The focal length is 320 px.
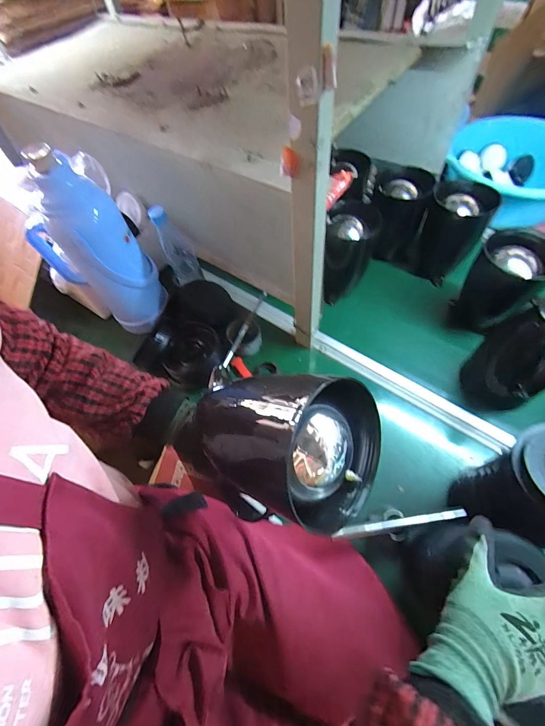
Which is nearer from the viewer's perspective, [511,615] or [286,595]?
[511,615]

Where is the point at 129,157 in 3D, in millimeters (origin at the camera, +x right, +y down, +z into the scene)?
(-274, -395, 610)

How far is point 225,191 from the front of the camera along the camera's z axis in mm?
551

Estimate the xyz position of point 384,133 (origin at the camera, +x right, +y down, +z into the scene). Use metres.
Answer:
(0.250, -0.513, 0.708)

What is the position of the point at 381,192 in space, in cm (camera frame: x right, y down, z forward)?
(21.6, -34.0, 63.2)

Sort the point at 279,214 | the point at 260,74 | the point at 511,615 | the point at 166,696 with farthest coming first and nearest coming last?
the point at 260,74 > the point at 279,214 > the point at 166,696 > the point at 511,615

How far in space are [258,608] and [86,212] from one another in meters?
0.652

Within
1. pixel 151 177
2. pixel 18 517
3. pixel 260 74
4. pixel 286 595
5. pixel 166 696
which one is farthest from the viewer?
pixel 151 177

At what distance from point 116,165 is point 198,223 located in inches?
7.56

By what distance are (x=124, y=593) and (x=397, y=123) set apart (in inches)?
35.32

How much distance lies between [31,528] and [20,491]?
0.075 ft

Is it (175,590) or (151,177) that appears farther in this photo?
(151,177)

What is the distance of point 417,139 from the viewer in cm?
69.8

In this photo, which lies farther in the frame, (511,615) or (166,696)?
(166,696)

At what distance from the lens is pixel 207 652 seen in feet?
1.254

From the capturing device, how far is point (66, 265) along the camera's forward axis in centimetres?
63.0

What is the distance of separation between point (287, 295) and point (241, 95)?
0.351m

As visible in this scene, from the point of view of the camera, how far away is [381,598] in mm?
428

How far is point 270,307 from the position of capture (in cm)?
76.7

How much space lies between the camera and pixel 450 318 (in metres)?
0.675

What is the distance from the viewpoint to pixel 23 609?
0.172 m

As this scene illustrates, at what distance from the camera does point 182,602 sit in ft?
1.200

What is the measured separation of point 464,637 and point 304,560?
9.62 inches
